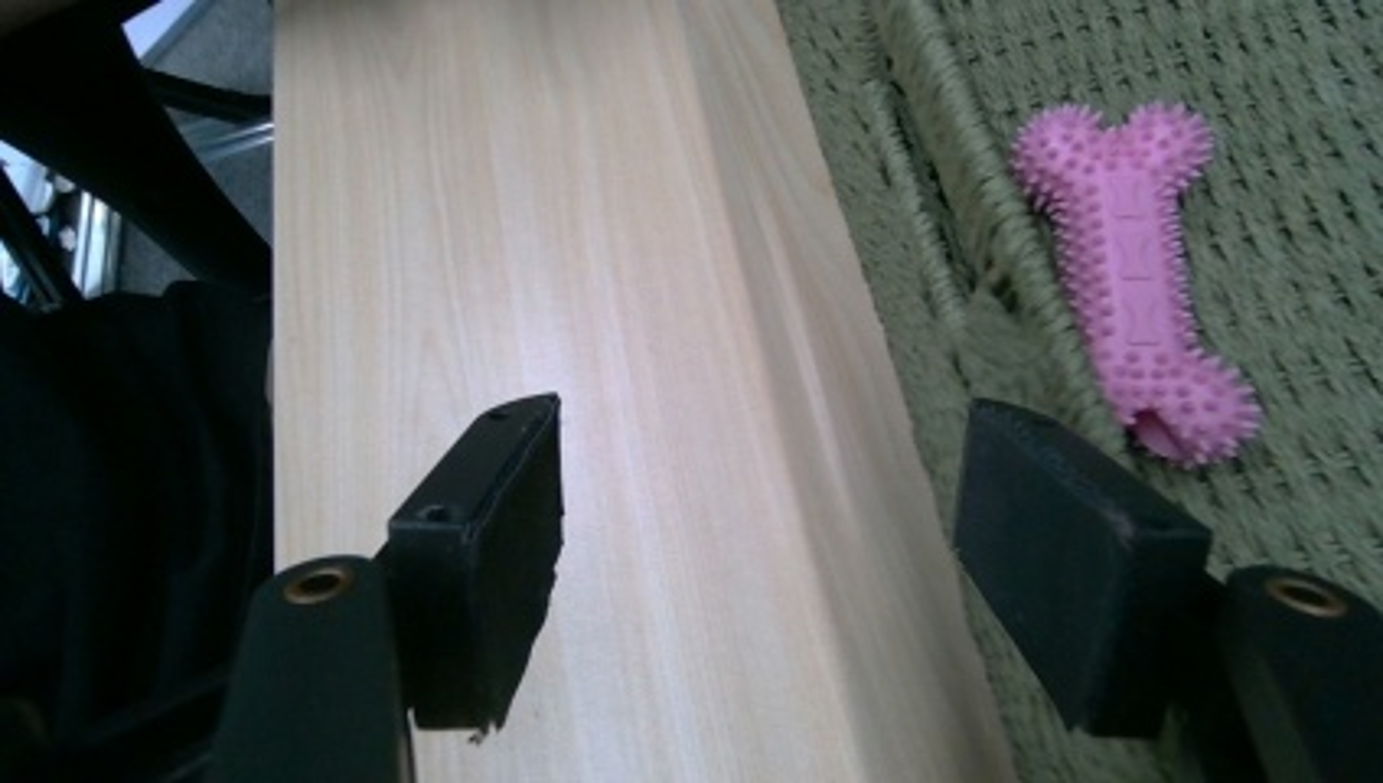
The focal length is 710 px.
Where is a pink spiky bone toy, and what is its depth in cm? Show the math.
Position in the image: (1107, 177)
Opposite edges: (1108, 131), (1168, 459)
Size in pixels = sqrt((1168 - 1108)^2 + (459 - 131)^2) = 333 px
Real size: about 10.4 cm
Depth = focal length * real size / size in pixels = 710 * 10.4 / 333 = 22.2 cm
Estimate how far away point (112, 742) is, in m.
0.301
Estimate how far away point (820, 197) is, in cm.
27.2
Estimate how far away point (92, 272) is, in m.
1.288
